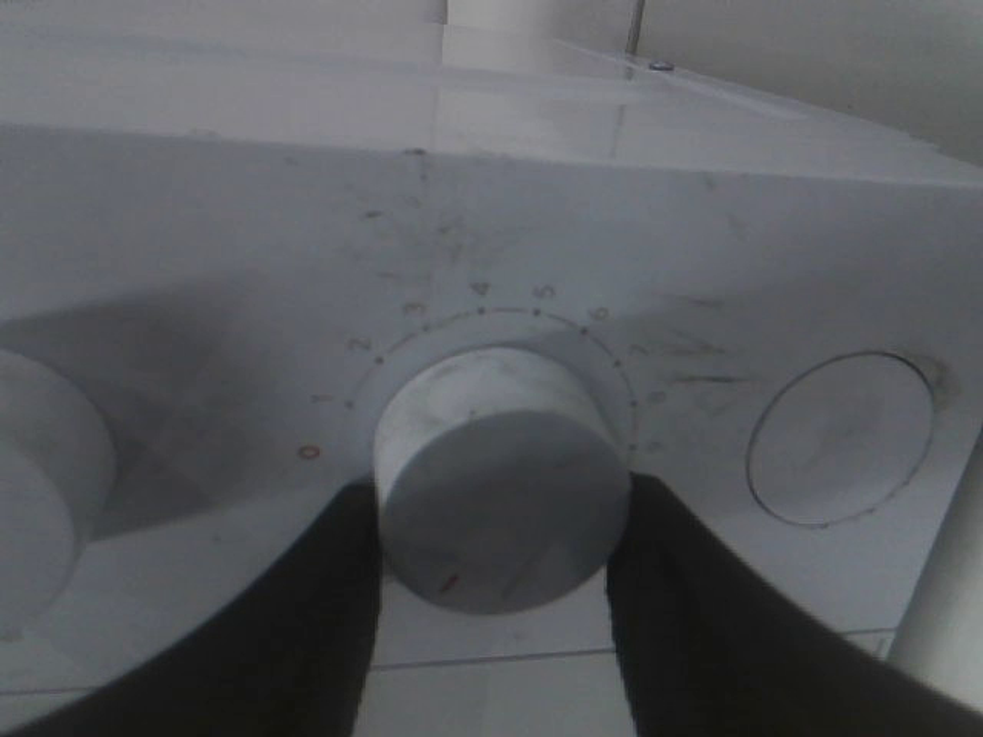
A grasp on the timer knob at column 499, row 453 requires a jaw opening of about 0.03m.
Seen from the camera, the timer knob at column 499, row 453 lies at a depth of 0.10m.
